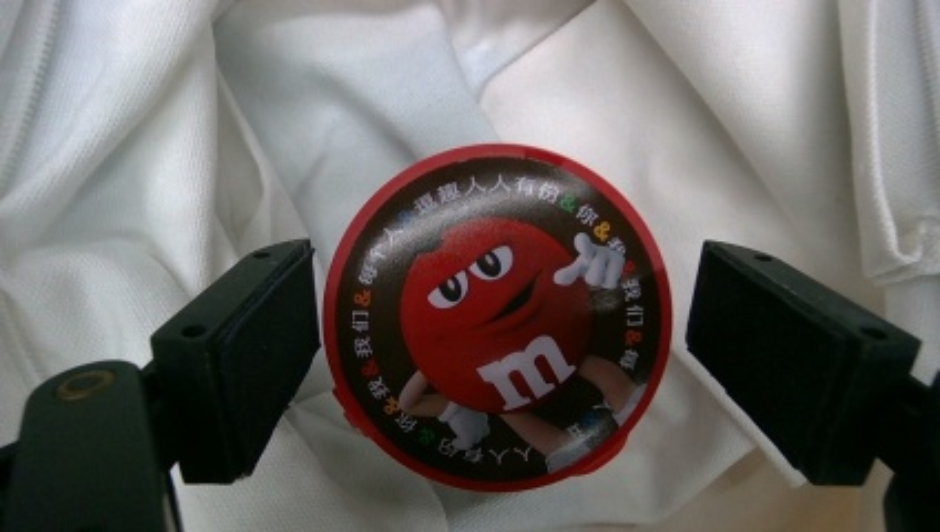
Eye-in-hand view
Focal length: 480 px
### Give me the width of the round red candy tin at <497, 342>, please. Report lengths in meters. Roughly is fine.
0.06m

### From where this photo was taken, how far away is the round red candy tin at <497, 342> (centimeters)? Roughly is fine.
8cm

